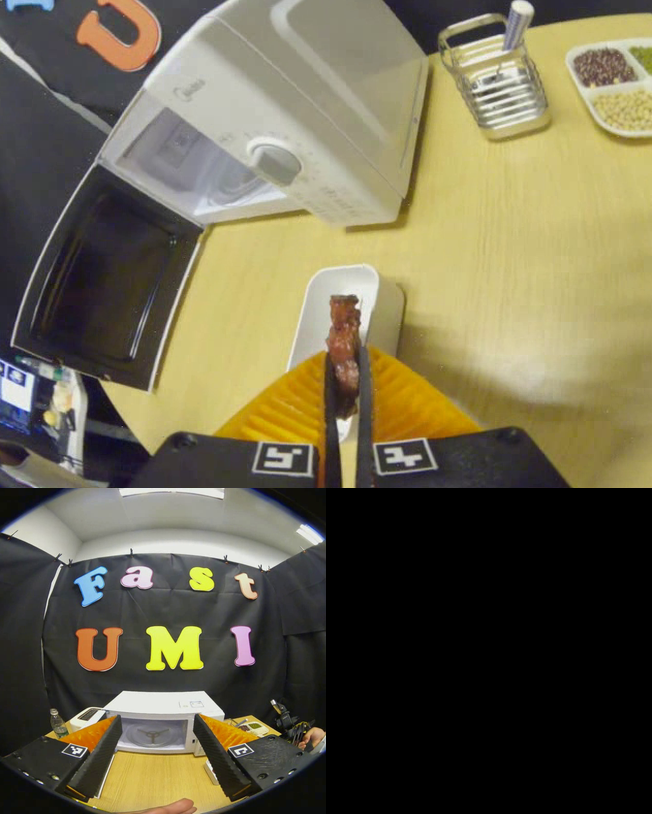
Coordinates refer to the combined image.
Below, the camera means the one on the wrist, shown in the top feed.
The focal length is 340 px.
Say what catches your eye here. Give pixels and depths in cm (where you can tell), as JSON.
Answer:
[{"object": "wire utensil holder", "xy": [496, 87]}, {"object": "white oblong dish", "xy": [315, 318], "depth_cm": 25.7}]

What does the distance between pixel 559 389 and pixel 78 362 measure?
571mm

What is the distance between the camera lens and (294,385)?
0.376ft

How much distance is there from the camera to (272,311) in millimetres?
362

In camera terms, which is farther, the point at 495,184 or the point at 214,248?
the point at 214,248

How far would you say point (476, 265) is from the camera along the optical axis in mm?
238

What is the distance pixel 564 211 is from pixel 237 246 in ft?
1.377

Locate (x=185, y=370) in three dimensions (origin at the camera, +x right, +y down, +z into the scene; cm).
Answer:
(-20.4, 21.3, 41.9)

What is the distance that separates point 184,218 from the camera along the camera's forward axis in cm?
53.5

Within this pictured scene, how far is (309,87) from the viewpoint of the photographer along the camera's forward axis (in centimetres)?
19.7

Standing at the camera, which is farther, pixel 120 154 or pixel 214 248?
pixel 214 248

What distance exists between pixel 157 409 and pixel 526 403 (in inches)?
20.36

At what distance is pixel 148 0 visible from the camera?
1.422ft

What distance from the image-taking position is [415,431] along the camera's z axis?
0.080 meters

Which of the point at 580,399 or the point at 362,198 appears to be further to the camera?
the point at 362,198

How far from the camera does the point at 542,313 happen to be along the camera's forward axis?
0.185m

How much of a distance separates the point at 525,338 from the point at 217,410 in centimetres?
34.2

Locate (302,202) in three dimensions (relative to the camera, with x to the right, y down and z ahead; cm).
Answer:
(-2.1, -4.1, 28.5)
